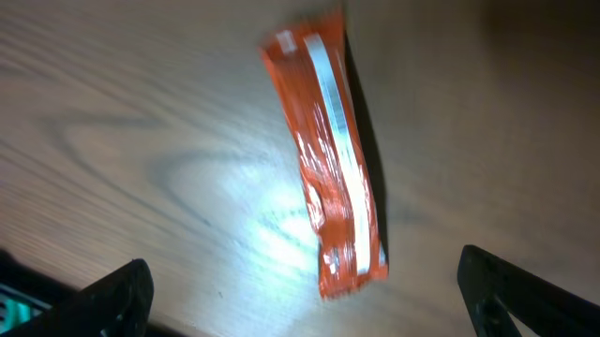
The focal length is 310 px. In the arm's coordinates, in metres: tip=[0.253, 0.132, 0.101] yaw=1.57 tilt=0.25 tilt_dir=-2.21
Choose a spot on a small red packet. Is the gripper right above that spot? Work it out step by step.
Small red packet: at (303, 51)
Going straight down, the gripper lands at: (329, 182)
Gap right in the picture ~ -0.017 m
Gap up in the picture ~ 0.075 m
Picture right, in the arm's axes = (cos(yaw), sin(yaw)) = (cos(1.57), sin(1.57)) = (0.001, 1.000)
Picture up, in the arm's axes = (-sin(yaw), cos(yaw)) = (-1.000, 0.001)
Move = gap right * picture right + gap up * picture up = -0.017 * (0.001, 1.000) + 0.075 * (-1.000, 0.001) = (-0.075, -0.017) m
Target = tip + move = (0.253, 0.132) + (-0.075, -0.017) = (0.178, 0.115) m
Length of the move = sqrt((-0.075)**2 + (-0.017)**2) = 0.077 m
Lined up (within 0.02 m)? 0.077 >= 0.02, so no
